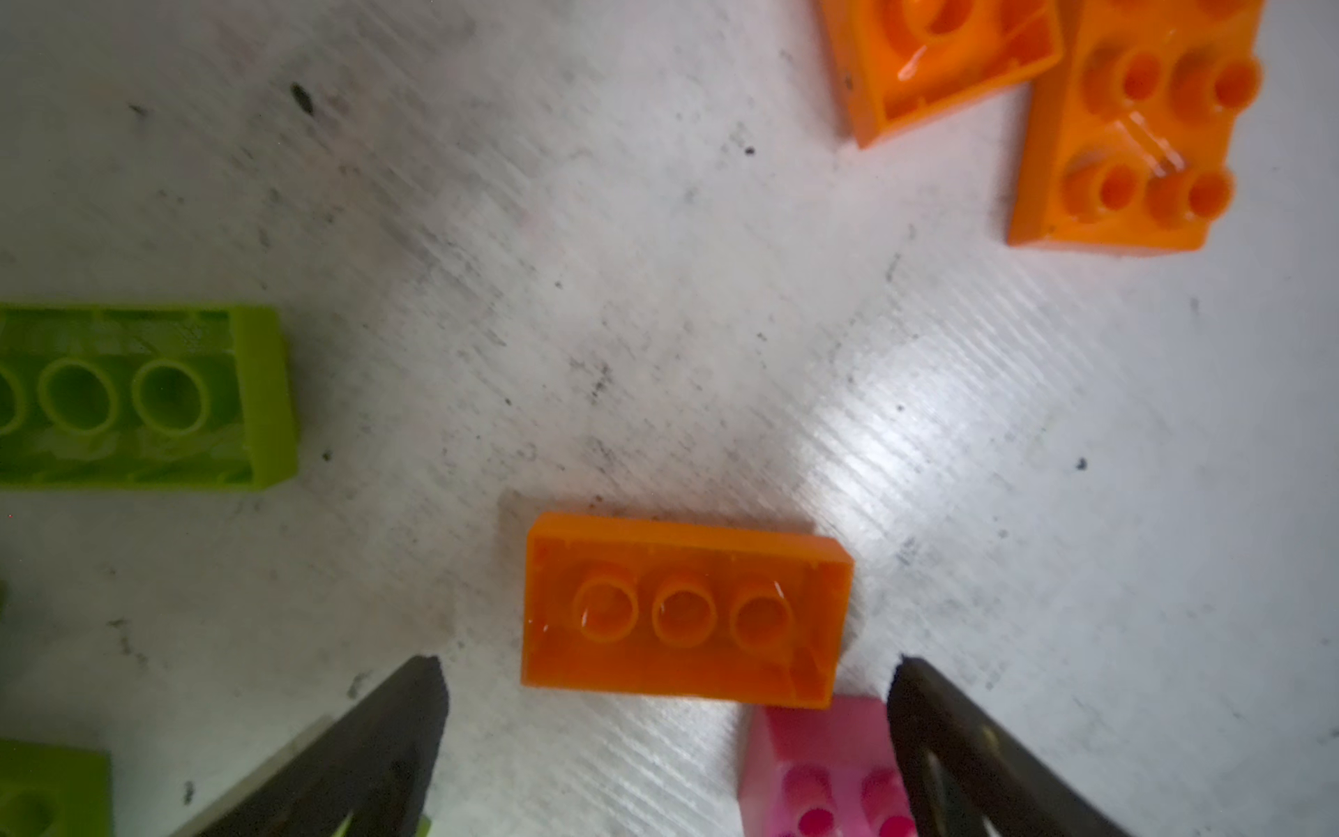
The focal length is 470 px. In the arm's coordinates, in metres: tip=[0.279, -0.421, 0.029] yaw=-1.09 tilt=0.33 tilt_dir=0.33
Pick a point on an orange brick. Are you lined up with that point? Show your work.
Orange brick: at (685, 612)
Going straight down, the gripper lands at: (666, 681)
Gap right in the image ≈ 0.004 m
Gap up in the image ≈ 0.014 m
Image right, in the arm's axes = (cos(yaw), sin(yaw)) = (cos(-1.09), sin(-1.09)) = (0.462, -0.887)
Image up, in the arm's axes = (-sin(yaw), cos(yaw)) = (0.887, 0.462)
Move = gap right * image right + gap up * image up = 0.004 * (0.462, -0.887) + 0.014 * (0.887, 0.462) = (0.014, 0.003) m
Goal = tip + move = (0.279, -0.421) + (0.014, 0.003) = (0.293, -0.418) m
Length of the move = sqrt(0.014^2 + 0.003^2) = 0.014 m
Lined up (within 0.02 m)? 0.014 < 0.02, so yes
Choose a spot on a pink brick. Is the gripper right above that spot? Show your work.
Pink brick: at (817, 768)
Going straight down, the gripper lands at: (666, 681)
Gap right in the image ≈ 0.030 m
Gap up in the image ≈ -0.017 m
Image right, in the arm's axes = (cos(yaw), sin(yaw)) = (cos(-1.09), sin(-1.09)) = (0.462, -0.887)
Image up, in the arm's axes = (-sin(yaw), cos(yaw)) = (0.887, 0.462)
Move = gap right * image right + gap up * image up = 0.030 * (0.462, -0.887) + (-0.017) * (0.887, 0.462) = (-0.001, -0.034) m
Goal = tip + move = (0.279, -0.421) + (-0.001, -0.034) = (0.278, -0.455) m
Length of the move = sqrt((-0.001)^2 + (-0.034)^2) = 0.034 m
Lined up (within 0.02 m)? 0.034 >= 0.02, so no
